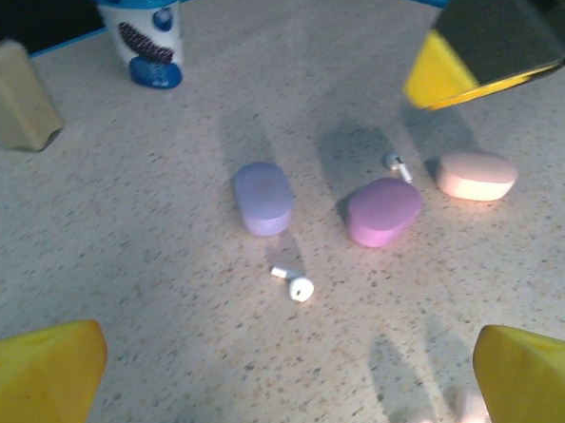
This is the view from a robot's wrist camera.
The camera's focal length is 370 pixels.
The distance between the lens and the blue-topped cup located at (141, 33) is 34.5 cm.
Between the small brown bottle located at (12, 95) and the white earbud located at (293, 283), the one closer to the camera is the white earbud.
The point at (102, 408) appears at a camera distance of 19.8 cm.
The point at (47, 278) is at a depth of 24.7 cm.
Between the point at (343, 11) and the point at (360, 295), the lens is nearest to the point at (360, 295).
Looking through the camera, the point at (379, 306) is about 23.8 cm away.
